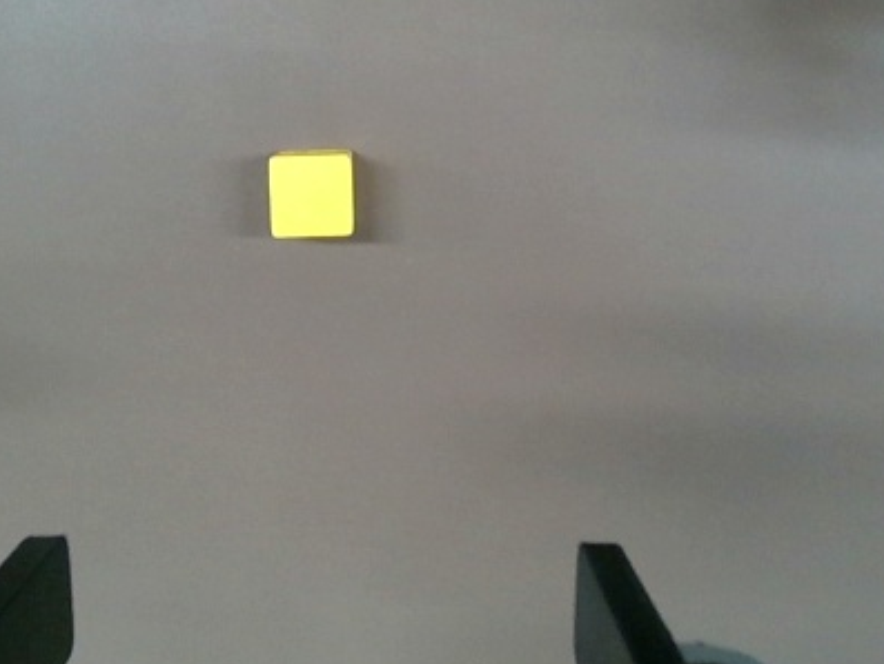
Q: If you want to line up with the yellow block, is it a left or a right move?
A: left
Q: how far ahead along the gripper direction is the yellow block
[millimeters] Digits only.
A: 363
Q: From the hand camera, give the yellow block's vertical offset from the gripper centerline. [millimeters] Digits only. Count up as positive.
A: 60
